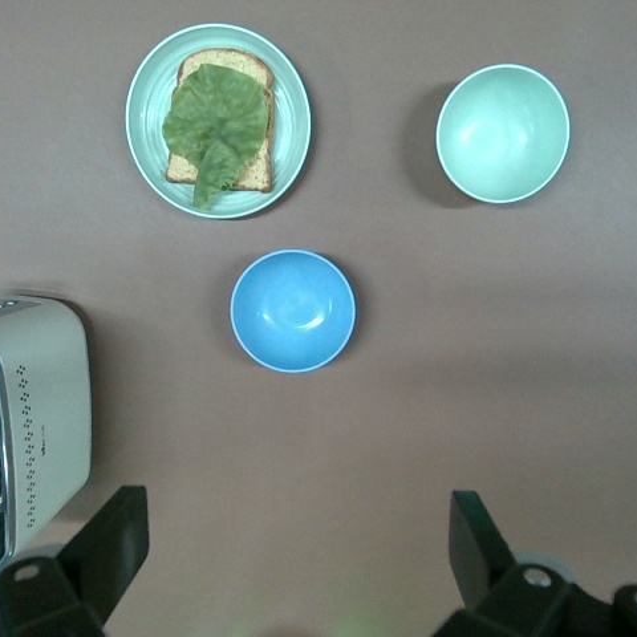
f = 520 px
fingertip approach offset of the blue bowl near (293, 311): 45 cm
the blue bowl near (293, 311) sideways correction: left: 4 cm
Wrist image vertical direction from the tool axis for the blue bowl near (293, 311): up
